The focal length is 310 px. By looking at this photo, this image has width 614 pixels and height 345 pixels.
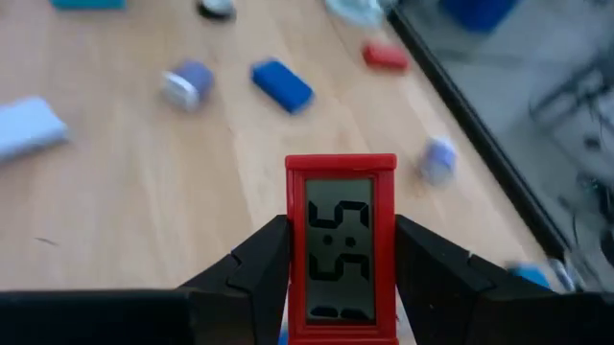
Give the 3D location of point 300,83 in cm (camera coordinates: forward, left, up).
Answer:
(33.0, 0.8, 9.5)

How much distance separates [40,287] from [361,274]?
199 millimetres

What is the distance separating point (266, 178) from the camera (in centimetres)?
27.4

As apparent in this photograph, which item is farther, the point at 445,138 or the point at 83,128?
the point at 445,138

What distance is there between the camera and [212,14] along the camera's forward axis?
1.205 feet

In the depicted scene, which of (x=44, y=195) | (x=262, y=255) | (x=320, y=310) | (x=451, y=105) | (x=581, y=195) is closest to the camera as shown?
(x=262, y=255)

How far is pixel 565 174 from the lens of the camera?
1972mm

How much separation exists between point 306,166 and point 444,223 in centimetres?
26.0

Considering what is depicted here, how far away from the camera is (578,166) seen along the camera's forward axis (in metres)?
2.071

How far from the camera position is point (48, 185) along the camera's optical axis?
21.3cm

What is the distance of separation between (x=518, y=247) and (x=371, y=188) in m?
0.311

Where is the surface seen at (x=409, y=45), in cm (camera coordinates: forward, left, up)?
(47.8, -15.5, 19.8)

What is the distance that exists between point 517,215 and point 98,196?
16.21 inches

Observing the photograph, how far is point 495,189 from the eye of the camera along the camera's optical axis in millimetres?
365

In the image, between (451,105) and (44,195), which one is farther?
(451,105)

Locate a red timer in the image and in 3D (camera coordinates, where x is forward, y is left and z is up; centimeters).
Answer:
(342, 239), at (9.7, -1.0, -2.1)

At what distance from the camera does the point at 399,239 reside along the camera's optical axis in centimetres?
9.2

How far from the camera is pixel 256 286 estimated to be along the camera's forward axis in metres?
0.061
